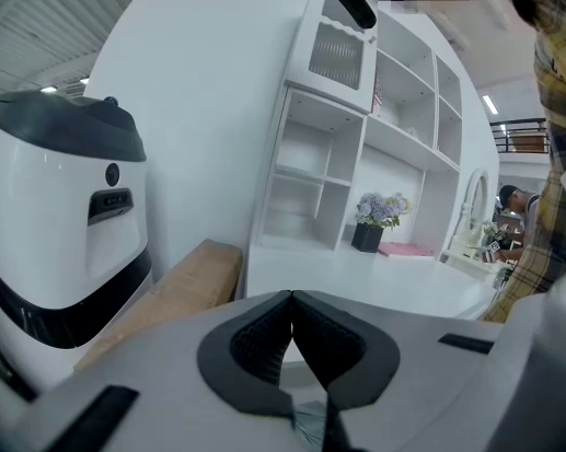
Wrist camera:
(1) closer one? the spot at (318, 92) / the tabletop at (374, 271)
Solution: The spot at (318, 92)
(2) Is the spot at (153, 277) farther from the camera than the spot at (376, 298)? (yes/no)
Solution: Yes
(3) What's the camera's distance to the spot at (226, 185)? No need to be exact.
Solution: About 66 centimeters
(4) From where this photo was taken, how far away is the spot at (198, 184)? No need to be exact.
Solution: About 64 centimeters
